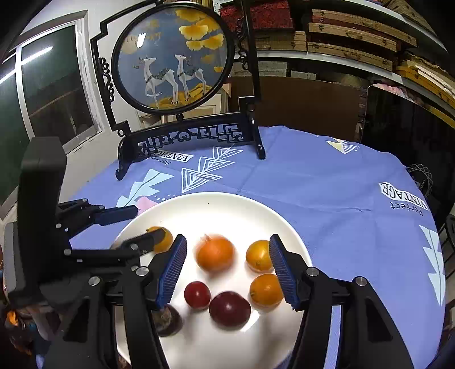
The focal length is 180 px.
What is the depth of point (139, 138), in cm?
41.5
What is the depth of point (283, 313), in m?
0.140
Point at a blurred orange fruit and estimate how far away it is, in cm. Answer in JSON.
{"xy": [215, 254], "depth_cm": 16.9}
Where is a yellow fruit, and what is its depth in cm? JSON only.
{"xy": [259, 255], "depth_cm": 17.0}
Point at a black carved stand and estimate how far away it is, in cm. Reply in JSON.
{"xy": [173, 57], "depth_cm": 29.3}
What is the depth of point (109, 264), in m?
0.102
